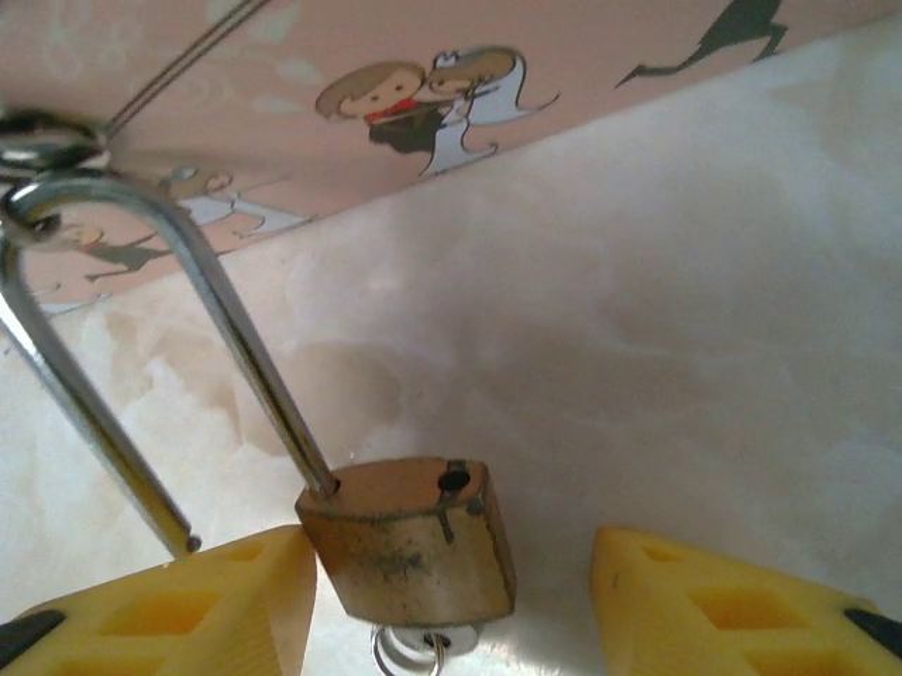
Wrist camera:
For someone standing in front of the camera and facing it, is the silver shackle at (33, 203) to their left or right?
(A) right (B) left
A
With a horizontal ruler's zero at the left edge of the photo, which has the smaller reading, the padlock at (405, 534) or the silver shackle at (33, 203)?
(A) the silver shackle (B) the padlock
A
After a quarter turn clockwise of the image, which of the silver shackle at (33, 203) or the padlock at (405, 534) lies closer to the right edge?
(A) the padlock (B) the silver shackle
B
